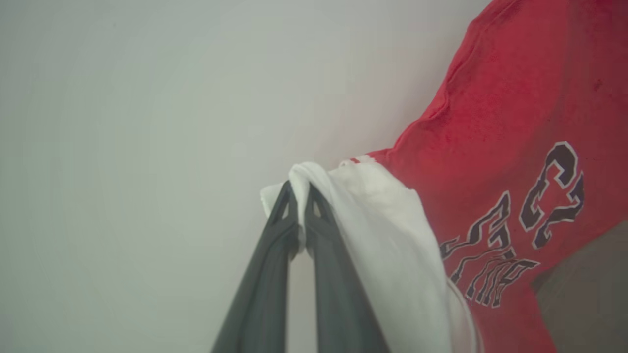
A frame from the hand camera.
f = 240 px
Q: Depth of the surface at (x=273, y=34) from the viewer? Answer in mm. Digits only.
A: 213
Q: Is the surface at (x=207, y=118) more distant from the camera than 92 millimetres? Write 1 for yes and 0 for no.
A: 1
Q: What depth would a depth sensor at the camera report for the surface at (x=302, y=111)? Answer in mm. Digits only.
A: 239
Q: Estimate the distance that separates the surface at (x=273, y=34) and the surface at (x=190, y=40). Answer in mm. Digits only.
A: 71
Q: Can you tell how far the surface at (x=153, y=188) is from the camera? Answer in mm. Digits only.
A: 220
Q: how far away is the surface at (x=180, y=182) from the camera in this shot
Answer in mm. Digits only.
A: 225
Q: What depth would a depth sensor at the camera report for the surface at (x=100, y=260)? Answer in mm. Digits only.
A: 223
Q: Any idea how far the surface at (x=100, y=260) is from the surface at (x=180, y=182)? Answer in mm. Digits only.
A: 112
